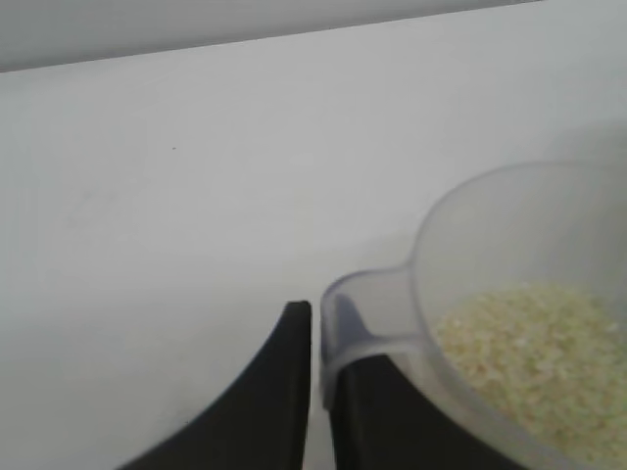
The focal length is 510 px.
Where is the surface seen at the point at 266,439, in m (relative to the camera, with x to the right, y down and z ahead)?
(-0.007, 0.029, 0.067)

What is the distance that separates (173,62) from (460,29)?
0.188 m

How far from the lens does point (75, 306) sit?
0.186 metres

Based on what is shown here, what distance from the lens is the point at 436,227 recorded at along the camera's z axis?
208 mm

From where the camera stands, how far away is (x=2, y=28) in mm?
322

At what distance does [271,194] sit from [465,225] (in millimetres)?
85

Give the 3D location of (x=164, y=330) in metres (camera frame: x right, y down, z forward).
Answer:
(-0.054, 0.038, 0.178)

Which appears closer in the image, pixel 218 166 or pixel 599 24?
pixel 218 166

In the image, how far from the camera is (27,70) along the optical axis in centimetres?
31.7

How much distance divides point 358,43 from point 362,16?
0.153 ft

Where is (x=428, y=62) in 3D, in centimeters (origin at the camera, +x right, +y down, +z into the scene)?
(6.6, -9.7, 30.9)

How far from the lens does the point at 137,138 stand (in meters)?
0.261

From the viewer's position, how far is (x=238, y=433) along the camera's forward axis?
6.8 centimetres

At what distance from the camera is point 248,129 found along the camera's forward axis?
26.4cm

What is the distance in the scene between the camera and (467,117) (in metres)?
0.265

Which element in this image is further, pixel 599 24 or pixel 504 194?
pixel 599 24

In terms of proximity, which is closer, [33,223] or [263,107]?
[33,223]

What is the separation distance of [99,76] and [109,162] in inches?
3.54

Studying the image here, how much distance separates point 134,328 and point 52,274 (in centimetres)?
4.6

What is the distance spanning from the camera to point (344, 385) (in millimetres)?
83

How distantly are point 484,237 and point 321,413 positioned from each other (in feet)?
0.381

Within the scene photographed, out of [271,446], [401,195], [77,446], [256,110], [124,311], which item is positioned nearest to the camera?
[271,446]

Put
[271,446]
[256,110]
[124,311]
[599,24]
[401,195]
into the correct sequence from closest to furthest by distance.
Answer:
[271,446], [124,311], [401,195], [256,110], [599,24]
